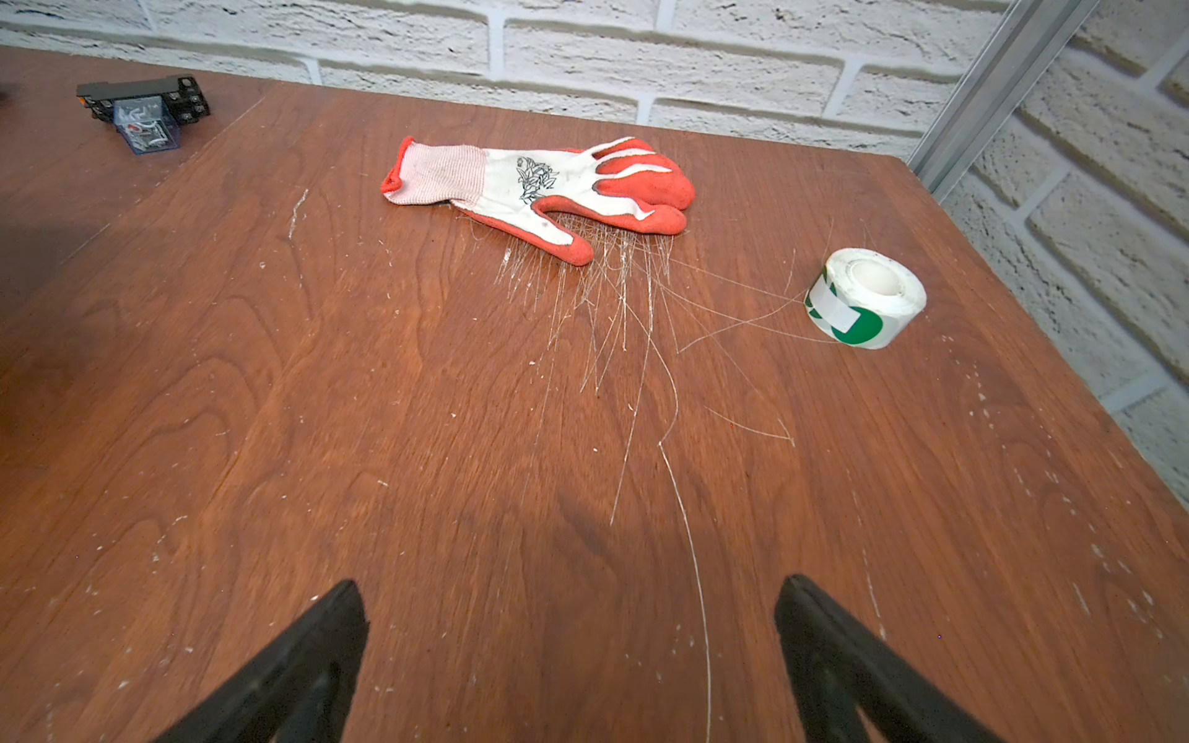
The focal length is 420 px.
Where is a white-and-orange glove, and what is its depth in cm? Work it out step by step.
Location: (617, 184)
Edges: (391, 201), (691, 201)
Size in pixels = 691 - 391 = 300 px
Real size: about 21.3 cm
Distance from the camera = focal length * real size / size in pixels = 420 * 21.3 / 300 = 29.8 cm
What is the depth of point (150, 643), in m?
0.140
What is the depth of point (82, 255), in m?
0.243
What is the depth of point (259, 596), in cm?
15.1
